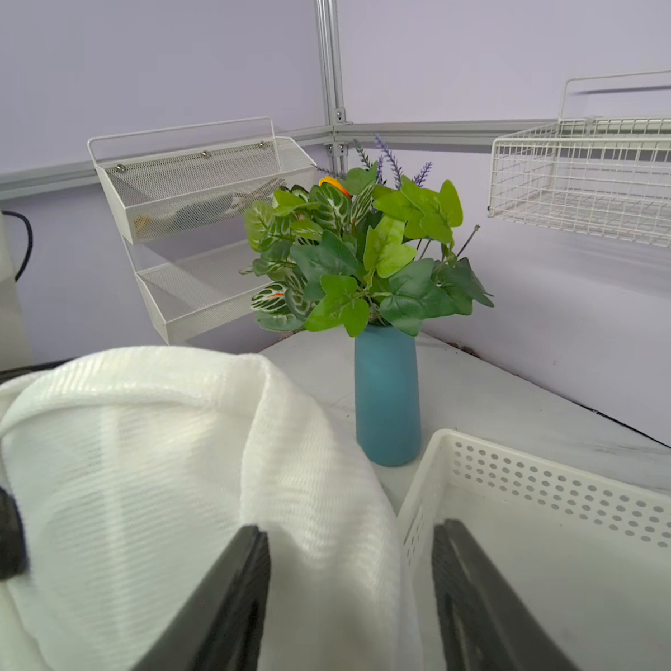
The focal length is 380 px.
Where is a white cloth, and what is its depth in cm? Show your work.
Pixel: (142, 448)
Edges: (18, 509), (391, 509)
Apparent size = 391 - 18 = 373 px
Actual size ≈ 10.8 cm
Distance from the camera = focal length * actual size / apparent size = 380 * 10.8 / 373 = 11.0 cm
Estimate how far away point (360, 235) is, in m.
0.411
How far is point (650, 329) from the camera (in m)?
0.499
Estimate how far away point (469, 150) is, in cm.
61.3
